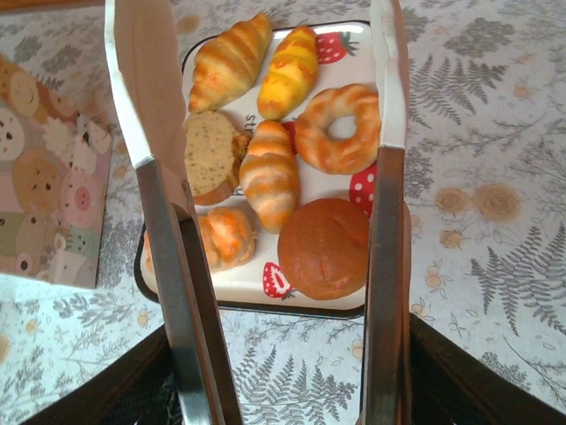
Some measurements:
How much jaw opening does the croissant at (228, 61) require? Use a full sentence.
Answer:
The span of the croissant at (228, 61) from edge to edge is 70 mm.
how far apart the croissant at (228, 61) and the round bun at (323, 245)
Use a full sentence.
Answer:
The direct distance between the croissant at (228, 61) and the round bun at (323, 245) works out to 248 mm.
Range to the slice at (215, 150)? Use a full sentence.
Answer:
From where the picture was taken, the slice at (215, 150) is about 389 mm away.
